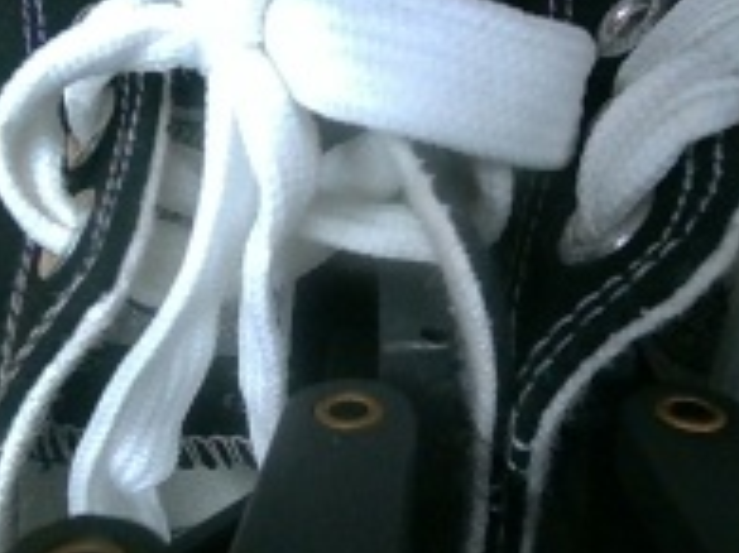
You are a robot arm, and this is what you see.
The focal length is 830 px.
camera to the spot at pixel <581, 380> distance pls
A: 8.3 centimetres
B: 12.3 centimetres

A

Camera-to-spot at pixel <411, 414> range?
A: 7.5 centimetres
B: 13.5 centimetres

A

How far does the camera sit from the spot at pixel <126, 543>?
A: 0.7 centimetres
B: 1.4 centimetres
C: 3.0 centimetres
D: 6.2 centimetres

D

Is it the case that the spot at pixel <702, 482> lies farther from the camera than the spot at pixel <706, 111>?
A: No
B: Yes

A

